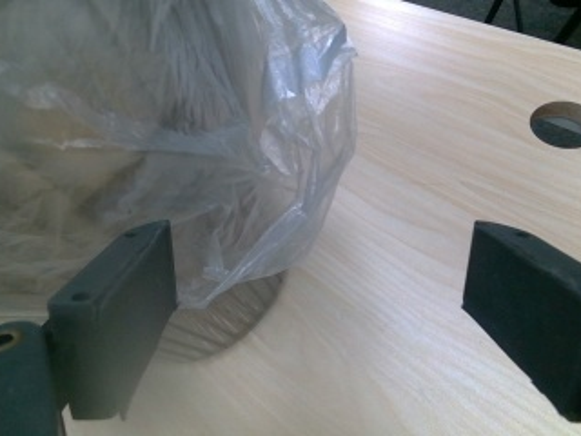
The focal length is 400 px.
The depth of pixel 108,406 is 68 mm.
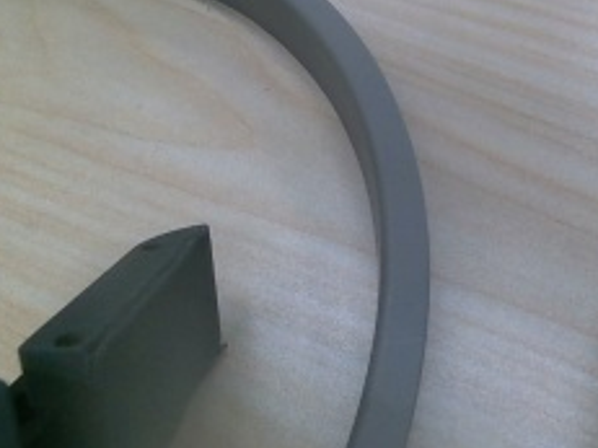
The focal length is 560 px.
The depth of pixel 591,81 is 121 mm.
